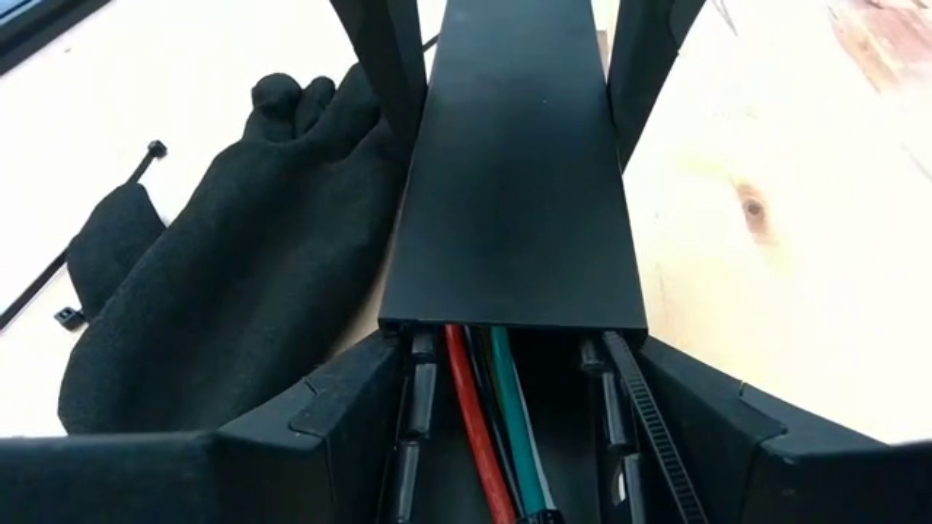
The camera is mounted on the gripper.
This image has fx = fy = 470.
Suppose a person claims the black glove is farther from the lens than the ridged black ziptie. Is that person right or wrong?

Right.

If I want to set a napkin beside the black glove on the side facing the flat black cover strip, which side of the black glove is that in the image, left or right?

Right.

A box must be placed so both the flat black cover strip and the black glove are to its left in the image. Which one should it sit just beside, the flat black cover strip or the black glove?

The flat black cover strip.

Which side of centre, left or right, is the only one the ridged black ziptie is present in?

Right.

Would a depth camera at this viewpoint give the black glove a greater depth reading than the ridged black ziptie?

Yes.

